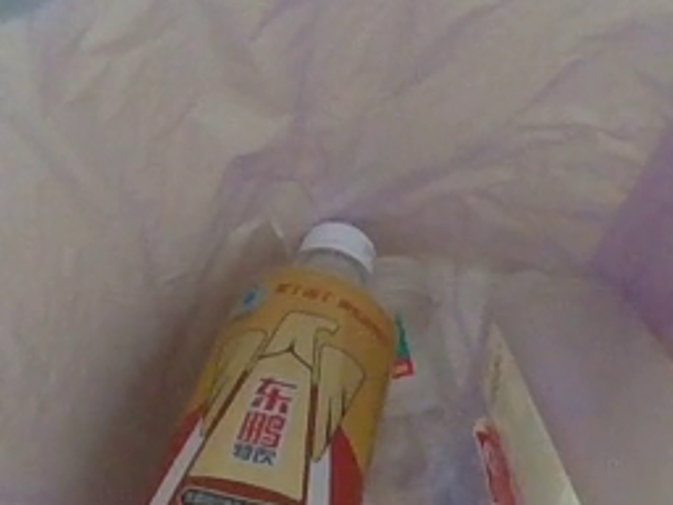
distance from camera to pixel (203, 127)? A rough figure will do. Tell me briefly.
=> Estimated at 12 inches.
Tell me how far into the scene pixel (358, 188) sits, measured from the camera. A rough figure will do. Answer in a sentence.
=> I'd estimate 15 inches.
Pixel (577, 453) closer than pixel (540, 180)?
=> Yes
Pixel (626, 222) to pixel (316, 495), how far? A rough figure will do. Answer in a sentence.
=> My estimate is 6 inches.
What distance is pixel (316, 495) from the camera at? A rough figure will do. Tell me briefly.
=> Looks like 12 inches.
